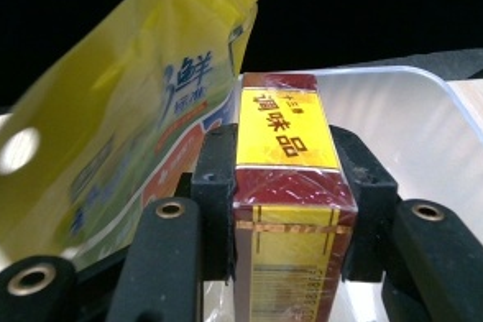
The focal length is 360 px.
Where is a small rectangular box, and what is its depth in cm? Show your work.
Location: (294, 206)
Endpoints: (234, 198), (352, 198)
Span in pixels = 352 - 234 = 118 px
Real span ≈ 2.4 cm
Distance from the camera = focal length · real span / span in pixels = 360 · 2.4 / 118 = 7.3 cm
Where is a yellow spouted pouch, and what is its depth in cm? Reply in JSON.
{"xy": [94, 145], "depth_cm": 8.3}
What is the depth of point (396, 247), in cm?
7.1
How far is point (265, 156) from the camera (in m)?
0.082
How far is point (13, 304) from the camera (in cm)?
5.1
